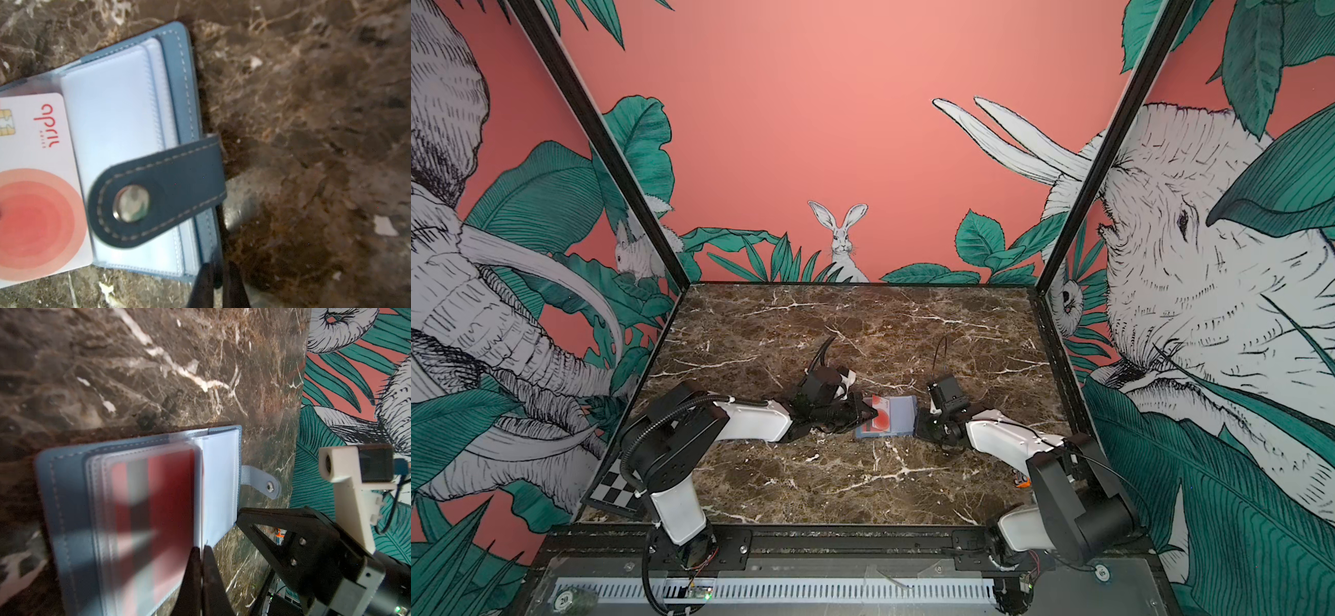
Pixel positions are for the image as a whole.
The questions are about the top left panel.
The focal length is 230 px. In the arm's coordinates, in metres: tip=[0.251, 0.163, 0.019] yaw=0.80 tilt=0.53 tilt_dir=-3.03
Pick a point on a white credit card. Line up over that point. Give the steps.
White credit card: pixel (36, 163)
Spot straight below the gripper: (220, 263)
Error right in the picture ~ -0.090 m
Error up in the picture ~ 0.040 m
Picture right, in the arm's axes = (cos(yaw), sin(yaw)) = (cos(0.80), sin(0.80)) = (0.697, 0.717)
Picture up, in the arm's axes = (-sin(yaw), cos(yaw)) = (-0.717, 0.697)
Move = error right * picture right + error up * picture up = -0.090 * (0.697, 0.717) + 0.040 * (-0.717, 0.697) = (-0.091, -0.037) m
Target = tip + move = (0.251, 0.163) + (-0.091, -0.037) = (0.160, 0.126) m
Length of the move = sqrt((-0.091)**2 + (-0.037)**2) = 0.098 m
Lined up to begin with (within 0.02 m)? 0.098 >= 0.02, so no
